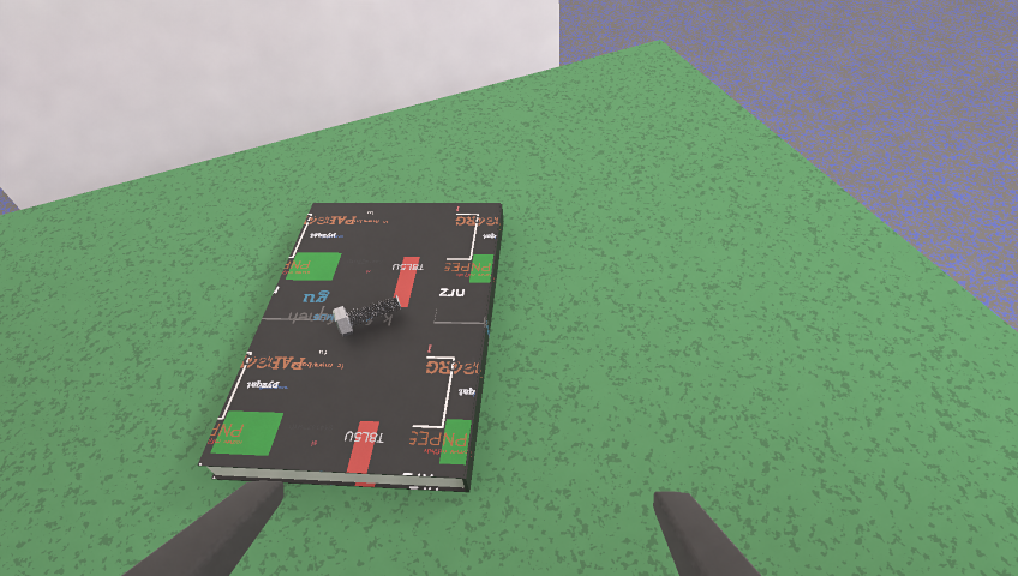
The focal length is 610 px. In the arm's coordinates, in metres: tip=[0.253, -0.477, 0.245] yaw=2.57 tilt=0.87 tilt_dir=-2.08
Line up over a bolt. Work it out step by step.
Bolt: pixel (363, 315)
Going straight down, the gripper lands: below the image
Gap right in the image: about -0.090 m
Gap up in the image: about 0.163 m
Image right, in the arm's axes = (cos(yaw), sin(yaw)) = (cos(2.57), sin(2.57)) = (-0.841, 0.541)
Image up, in the arm's axes = (-sin(yaw), cos(yaw)) = (-0.541, -0.841)
Move = gap right * image right + gap up * image up = -0.090 * (-0.841, 0.541) + 0.163 * (-0.541, -0.841) = (-0.012, -0.186) m
Goal = tip + move = (0.253, -0.477) + (-0.012, -0.186) = (0.241, -0.663) m
Distance to move = sqrt((-0.012)^2 + (-0.186)^2) = 0.186 m
Lined up to begin with (within 0.02 m)? 0.186 >= 0.02, so no
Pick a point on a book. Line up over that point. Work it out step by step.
Book: pixel (379, 373)
Going straight down, the gripper lands: below the image
Gap right in the image: about -0.077 m
Gap up in the image: about 0.130 m
Image right, in the arm's axes = (cos(yaw), sin(yaw)) = (cos(2.57), sin(2.57)) = (-0.841, 0.541)
Image up, in the arm's axes = (-sin(yaw), cos(yaw)) = (-0.541, -0.841)
Move = gap right * image right + gap up * image up = -0.077 * (-0.841, 0.541) + 0.130 * (-0.541, -0.841) = (-0.006, -0.151) m
Goal = tip + move = (0.253, -0.477) + (-0.006, -0.151) = (0.247, -0.628) m
Distance to move = sqrt((-0.006)^2 + (-0.151)^2) = 0.151 m
Lined up to begin with (within 0.02 m)? 0.151 >= 0.02, so no
